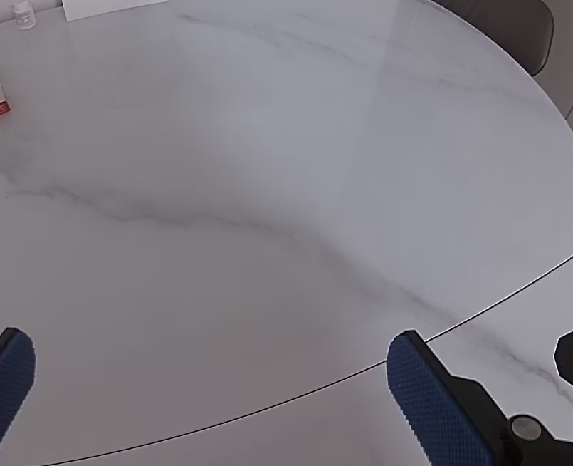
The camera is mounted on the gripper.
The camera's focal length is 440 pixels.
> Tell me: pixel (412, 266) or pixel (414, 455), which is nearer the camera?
pixel (414, 455)
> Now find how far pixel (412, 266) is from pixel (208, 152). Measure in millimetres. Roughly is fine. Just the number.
256
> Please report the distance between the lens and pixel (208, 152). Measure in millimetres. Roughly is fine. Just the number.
486
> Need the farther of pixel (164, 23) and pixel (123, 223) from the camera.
pixel (164, 23)
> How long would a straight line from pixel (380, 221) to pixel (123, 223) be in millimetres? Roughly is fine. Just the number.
267
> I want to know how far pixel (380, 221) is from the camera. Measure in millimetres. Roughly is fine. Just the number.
461
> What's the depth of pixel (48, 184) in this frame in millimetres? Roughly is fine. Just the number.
431
